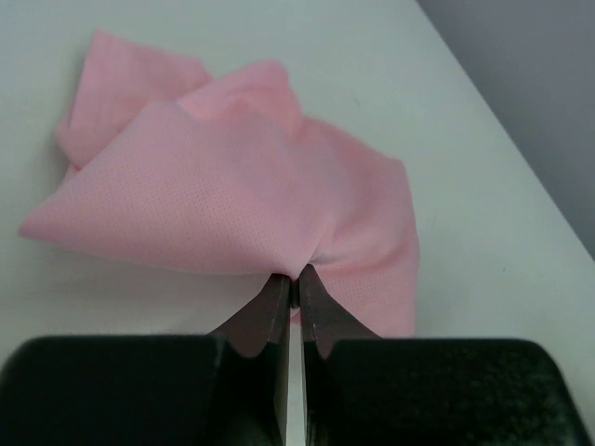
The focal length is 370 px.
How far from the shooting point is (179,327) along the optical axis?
0.685ft

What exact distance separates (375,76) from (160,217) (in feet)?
1.262

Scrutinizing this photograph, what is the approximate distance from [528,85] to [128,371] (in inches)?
27.47

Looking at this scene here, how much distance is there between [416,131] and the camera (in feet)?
1.401

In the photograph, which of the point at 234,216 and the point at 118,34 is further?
the point at 118,34

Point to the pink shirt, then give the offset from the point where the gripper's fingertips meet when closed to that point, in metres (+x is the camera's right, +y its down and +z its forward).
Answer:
(214, 195), offset (-0.029, -0.029, -0.016)

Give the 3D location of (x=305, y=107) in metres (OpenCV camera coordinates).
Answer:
(0.006, -0.116, 0.347)

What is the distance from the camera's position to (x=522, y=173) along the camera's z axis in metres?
0.523

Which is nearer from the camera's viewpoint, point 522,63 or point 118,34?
point 118,34

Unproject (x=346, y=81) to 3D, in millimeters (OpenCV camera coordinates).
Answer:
(52, -163, 401)

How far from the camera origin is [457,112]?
19.72 inches

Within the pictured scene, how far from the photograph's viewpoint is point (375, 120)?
0.395 metres

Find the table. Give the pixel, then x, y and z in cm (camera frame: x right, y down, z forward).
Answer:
[418, 74], at (16.4, -21.1, 49.6)

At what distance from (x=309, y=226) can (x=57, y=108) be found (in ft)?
0.652

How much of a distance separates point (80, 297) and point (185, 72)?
0.172 meters

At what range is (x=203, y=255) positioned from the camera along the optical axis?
13.0 cm

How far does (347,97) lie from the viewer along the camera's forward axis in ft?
1.277

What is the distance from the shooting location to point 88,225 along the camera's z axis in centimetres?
12.0

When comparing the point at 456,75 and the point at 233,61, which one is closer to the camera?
the point at 233,61
